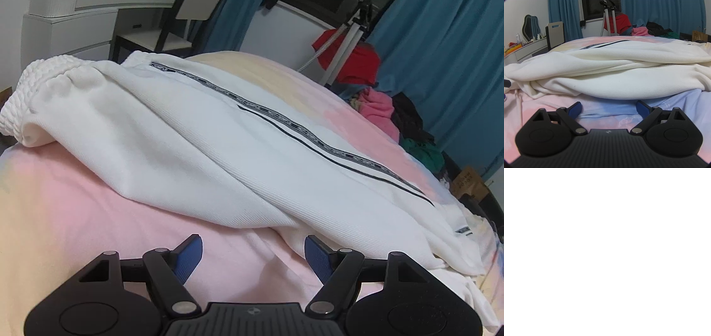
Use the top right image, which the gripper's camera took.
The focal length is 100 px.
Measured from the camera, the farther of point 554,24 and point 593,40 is point 554,24.
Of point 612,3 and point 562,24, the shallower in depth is point 612,3.
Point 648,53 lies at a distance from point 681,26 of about 168 cm.
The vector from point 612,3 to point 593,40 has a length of 93 cm.
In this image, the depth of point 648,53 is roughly 13 cm.
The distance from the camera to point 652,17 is 116 cm.
